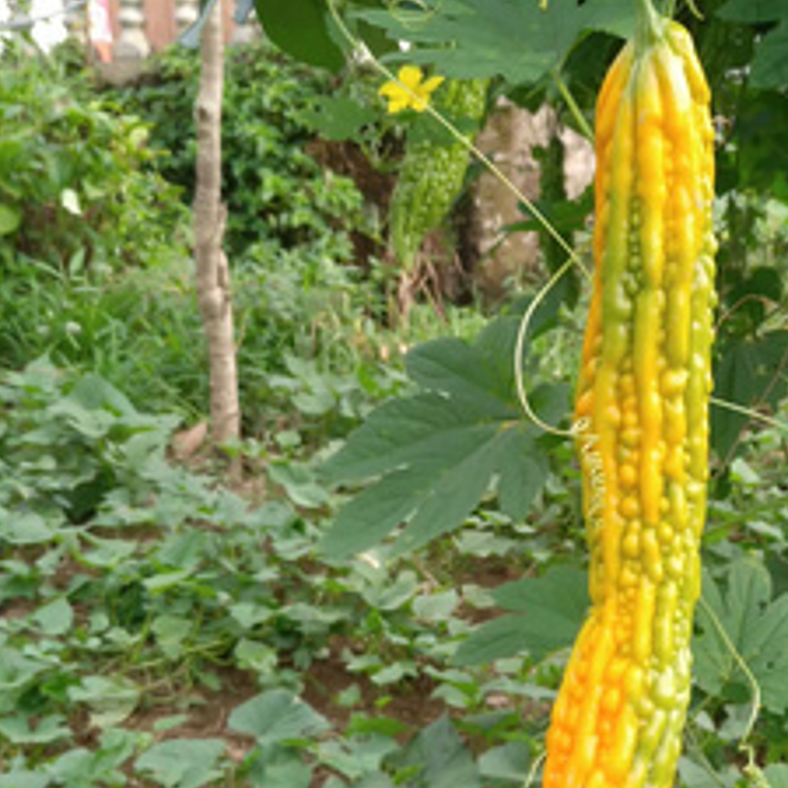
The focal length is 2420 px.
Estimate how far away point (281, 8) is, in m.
1.227
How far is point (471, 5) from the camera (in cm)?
94.4
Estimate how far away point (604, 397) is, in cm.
79.3
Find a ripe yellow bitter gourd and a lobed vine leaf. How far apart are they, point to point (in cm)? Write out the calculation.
Ripe yellow bitter gourd: pixel (635, 464), depth ~ 79.1 cm
Lobed vine leaf: pixel (499, 12), depth ~ 94.4 cm
Difference in the image plane ~ 18.1 cm
Depth difference = 94.4 - 79.1 = 15.3 cm
Distance = sqrt(difference in the image plane**2 + depth difference**2) = sqrt(18.1**2 + 15.3**2) = 23.7 cm
